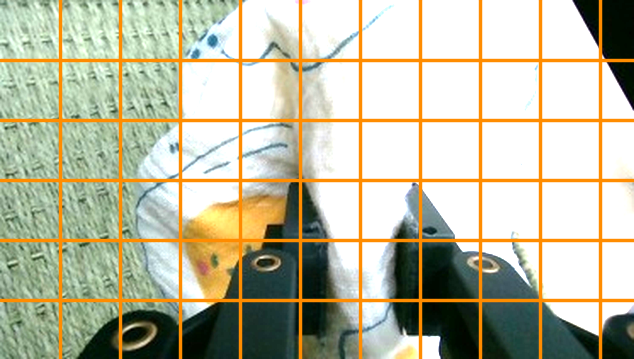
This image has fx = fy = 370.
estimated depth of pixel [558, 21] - 56.2 centimetres.
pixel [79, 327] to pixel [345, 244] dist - 18.7 centimetres.
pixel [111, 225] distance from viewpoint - 21.5 centimetres.
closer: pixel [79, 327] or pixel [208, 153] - Pixel [208, 153].
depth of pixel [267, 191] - 11.2 centimetres.
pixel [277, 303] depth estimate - 6.0 centimetres.
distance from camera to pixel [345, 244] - 8.0 centimetres.
